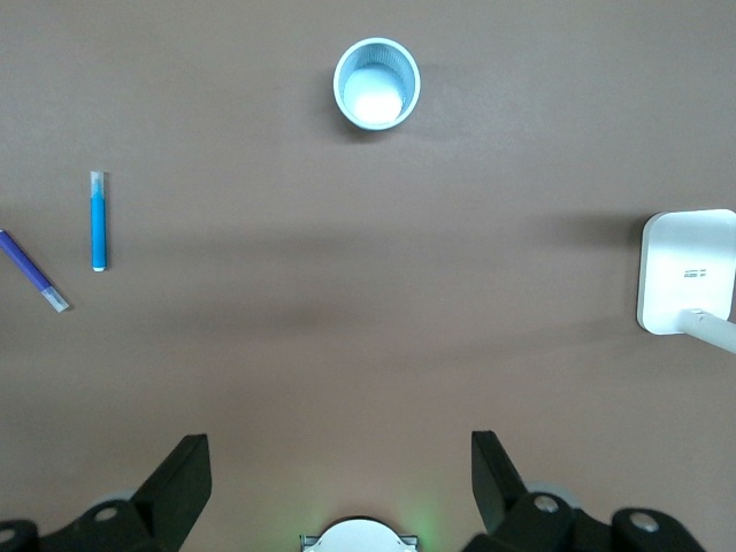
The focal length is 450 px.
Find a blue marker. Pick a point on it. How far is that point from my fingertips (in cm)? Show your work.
Where the fingertips would meet: pixel (341, 439), depth ≈ 16.4 cm
Blue marker: pixel (99, 221), depth ≈ 57.6 cm
Forward = object depth − fingertip depth = 57.6 − 16.4 = 41.2 cm
Right of the fingertips ≈ -34.3 cm
Down from the fingertips ≈ -13.3 cm
Total distance = √(forward² + right² + down²) = √(41.2² + (-34.3)² + (-13.3)²) = 55.2 cm
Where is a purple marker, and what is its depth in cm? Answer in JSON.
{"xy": [33, 269], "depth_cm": 59.6}
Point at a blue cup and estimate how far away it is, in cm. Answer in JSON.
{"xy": [375, 83], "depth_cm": 54.5}
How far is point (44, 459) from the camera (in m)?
0.675
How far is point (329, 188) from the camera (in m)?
0.577
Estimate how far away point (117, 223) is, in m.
0.588
